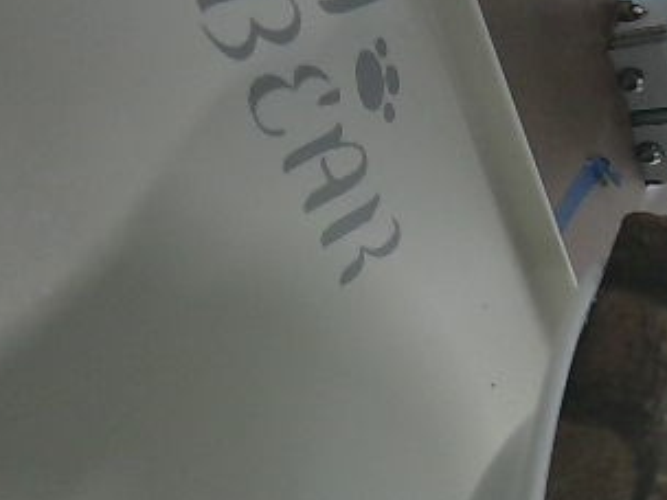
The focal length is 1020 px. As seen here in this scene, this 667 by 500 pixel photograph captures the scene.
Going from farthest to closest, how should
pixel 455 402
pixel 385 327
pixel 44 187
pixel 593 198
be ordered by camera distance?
pixel 593 198 > pixel 455 402 > pixel 385 327 > pixel 44 187

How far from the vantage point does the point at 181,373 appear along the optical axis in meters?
0.196

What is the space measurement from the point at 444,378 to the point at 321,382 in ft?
0.177

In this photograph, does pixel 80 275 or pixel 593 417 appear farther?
pixel 80 275

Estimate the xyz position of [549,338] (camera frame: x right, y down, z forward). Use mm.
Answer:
(70, 29, 327)

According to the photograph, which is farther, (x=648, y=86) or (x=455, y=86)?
(x=648, y=86)

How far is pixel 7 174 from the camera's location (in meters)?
0.169

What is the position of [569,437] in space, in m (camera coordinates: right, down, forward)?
(0.036, 0.029, 0.153)

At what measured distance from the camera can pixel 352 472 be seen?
238 mm

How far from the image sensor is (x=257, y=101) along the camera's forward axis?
0.218 m

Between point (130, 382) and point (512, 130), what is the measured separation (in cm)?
15.0

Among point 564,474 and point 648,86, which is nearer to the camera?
point 564,474

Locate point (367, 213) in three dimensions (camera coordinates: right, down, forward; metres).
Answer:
(0.008, -0.009, 0.249)

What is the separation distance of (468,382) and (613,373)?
0.416 feet

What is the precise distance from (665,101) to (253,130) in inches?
8.57

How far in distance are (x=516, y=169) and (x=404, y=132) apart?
5.1cm

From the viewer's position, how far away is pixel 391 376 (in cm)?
25.3

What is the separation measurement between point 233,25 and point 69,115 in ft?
0.158

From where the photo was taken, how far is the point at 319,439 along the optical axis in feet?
0.751

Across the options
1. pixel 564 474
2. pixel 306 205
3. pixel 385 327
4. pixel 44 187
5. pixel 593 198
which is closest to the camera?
pixel 564 474

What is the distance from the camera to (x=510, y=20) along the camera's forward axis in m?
0.312

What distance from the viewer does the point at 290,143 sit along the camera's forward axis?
226mm

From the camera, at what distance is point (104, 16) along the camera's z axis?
186 millimetres
